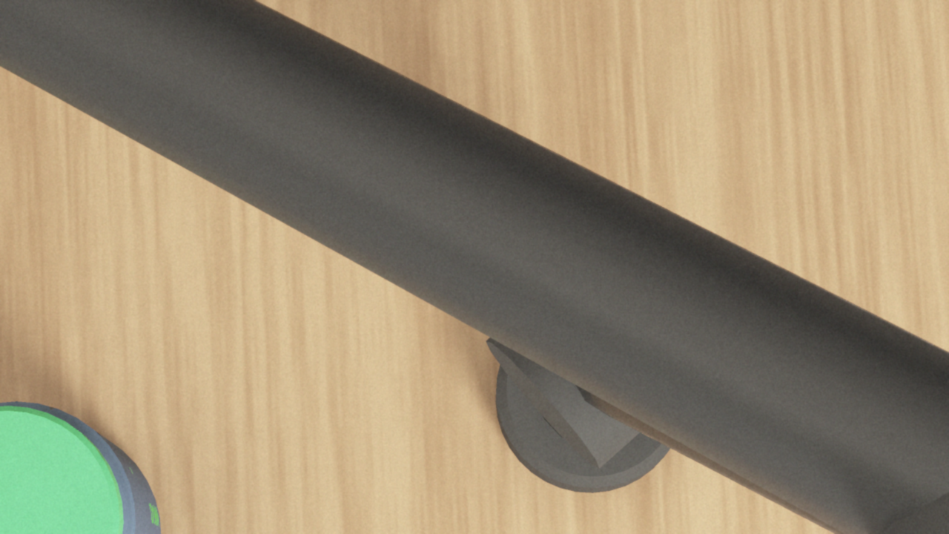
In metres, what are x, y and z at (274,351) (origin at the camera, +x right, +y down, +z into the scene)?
(-0.080, 0.034, 1.103)

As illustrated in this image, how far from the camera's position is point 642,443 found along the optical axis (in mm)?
1062

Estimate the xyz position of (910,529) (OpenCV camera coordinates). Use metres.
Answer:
(0.086, 0.052, 0.543)

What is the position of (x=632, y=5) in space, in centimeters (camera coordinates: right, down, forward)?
(6.5, -10.7, 112.5)

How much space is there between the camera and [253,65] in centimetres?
63.4

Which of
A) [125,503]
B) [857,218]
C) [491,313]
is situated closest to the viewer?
[491,313]

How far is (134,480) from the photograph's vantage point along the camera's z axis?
40.53 inches

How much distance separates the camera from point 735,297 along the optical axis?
57.6 centimetres

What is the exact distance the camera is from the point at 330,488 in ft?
3.59

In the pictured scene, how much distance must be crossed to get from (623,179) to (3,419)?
27.7cm

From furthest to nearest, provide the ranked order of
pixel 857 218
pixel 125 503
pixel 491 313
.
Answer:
1. pixel 857 218
2. pixel 125 503
3. pixel 491 313

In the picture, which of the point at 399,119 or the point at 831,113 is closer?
the point at 399,119

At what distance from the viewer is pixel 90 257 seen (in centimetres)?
110.9

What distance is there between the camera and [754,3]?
1125mm

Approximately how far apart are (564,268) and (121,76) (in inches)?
5.02

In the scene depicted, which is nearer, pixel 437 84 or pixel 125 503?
pixel 125 503

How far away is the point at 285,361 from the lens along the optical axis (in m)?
1.10

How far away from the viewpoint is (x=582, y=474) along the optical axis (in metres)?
1.06

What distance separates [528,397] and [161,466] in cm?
20.9

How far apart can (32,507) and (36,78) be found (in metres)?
0.34

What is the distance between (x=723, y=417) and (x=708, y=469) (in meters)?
0.53

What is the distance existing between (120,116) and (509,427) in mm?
432

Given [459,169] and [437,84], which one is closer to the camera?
[459,169]
